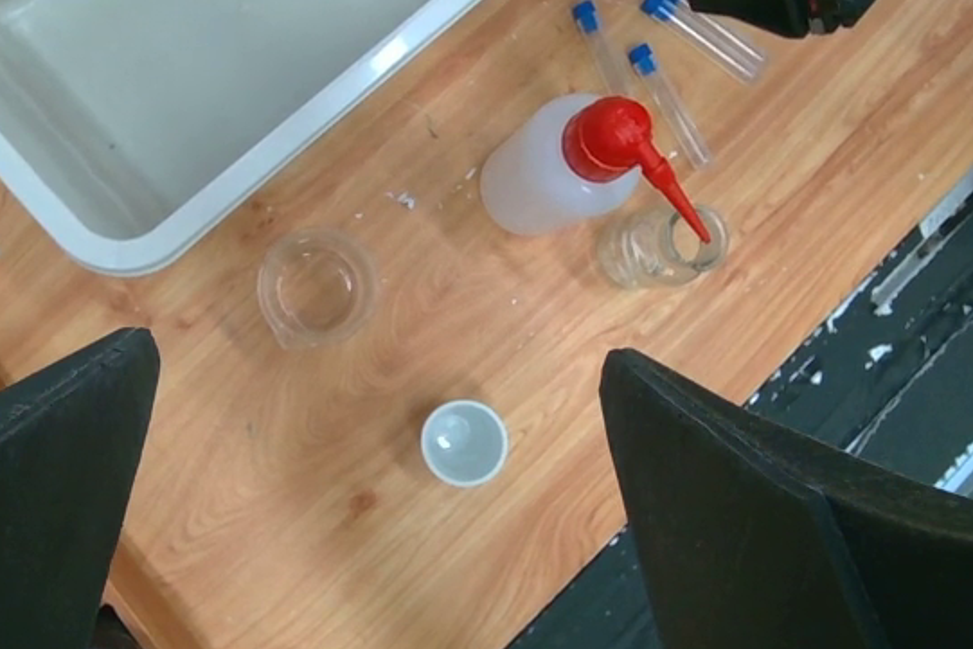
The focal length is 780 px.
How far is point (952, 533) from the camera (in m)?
0.062
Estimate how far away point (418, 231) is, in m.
0.451
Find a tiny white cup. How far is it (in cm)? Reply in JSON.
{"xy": [466, 443], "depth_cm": 41.8}
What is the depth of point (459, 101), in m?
0.459
